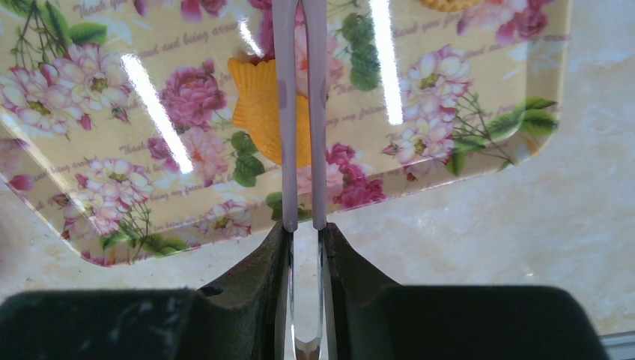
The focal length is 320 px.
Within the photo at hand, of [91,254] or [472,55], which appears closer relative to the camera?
[472,55]

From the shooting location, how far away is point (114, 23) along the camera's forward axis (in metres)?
0.15

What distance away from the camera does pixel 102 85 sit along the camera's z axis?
163 mm

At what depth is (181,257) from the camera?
0.768ft

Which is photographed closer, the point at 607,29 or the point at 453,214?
the point at 607,29

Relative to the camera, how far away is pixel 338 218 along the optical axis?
218 millimetres

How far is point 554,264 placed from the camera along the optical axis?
24.6 cm

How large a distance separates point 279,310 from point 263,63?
0.372ft

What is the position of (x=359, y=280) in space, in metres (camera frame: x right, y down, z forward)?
(0.010, 0.025, 0.081)

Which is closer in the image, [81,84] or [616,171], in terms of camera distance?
[81,84]

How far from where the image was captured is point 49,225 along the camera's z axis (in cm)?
19.5

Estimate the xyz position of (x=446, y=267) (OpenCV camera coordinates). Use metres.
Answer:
(0.098, 0.065, 0.245)

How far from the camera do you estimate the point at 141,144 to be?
181mm

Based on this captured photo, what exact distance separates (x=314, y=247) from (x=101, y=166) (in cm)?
14.4

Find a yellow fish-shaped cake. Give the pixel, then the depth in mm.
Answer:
[257,112], 155 mm

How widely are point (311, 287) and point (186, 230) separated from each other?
0.10 m

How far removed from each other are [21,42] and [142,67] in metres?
0.06

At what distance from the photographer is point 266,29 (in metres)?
0.15
